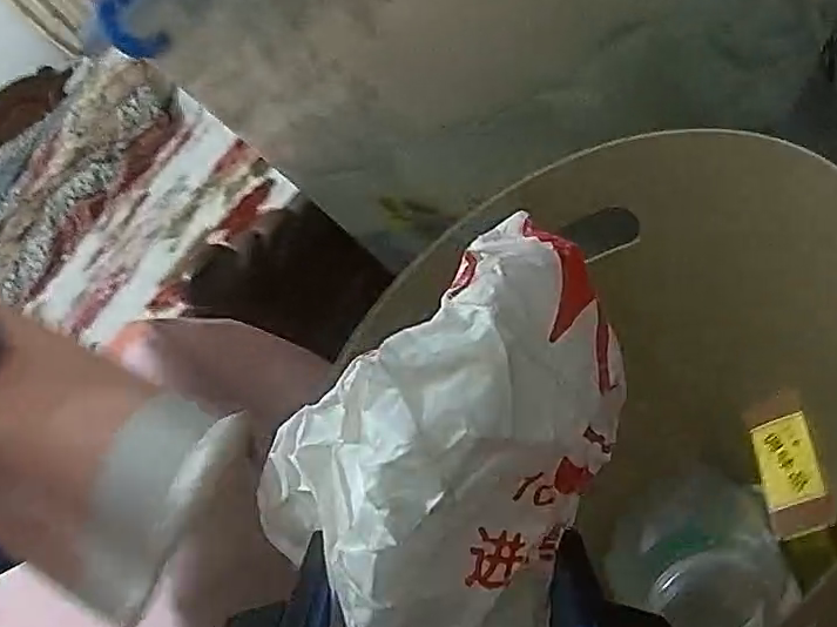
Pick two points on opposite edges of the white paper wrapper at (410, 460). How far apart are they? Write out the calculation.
Real size ≈ 5.0 cm
Endpoints: (277, 436), (578, 492)
Apparent size = sqrt((578 - 277)^2 + (492 - 436)^2) = 306 px
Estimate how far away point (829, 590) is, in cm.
13.9
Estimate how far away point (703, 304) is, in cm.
28.9
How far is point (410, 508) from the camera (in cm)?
9.9
